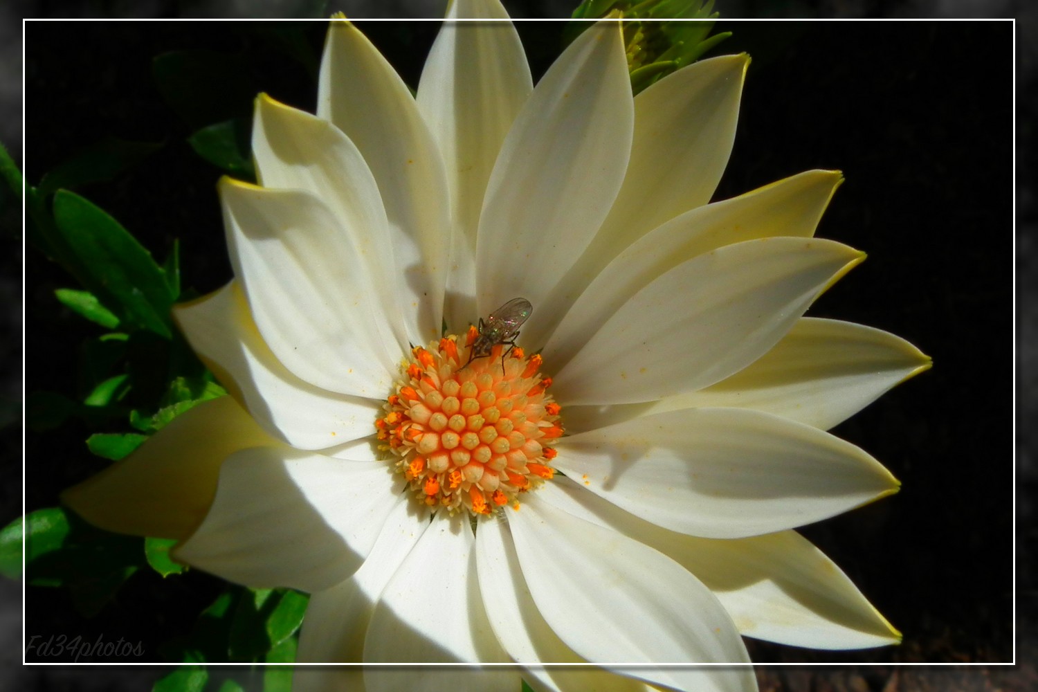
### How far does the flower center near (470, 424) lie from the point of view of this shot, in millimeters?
104

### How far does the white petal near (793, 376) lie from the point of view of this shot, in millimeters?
96

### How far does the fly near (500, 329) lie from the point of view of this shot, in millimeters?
102

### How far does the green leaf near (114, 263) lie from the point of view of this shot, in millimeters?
110

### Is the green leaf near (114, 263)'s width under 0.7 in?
yes

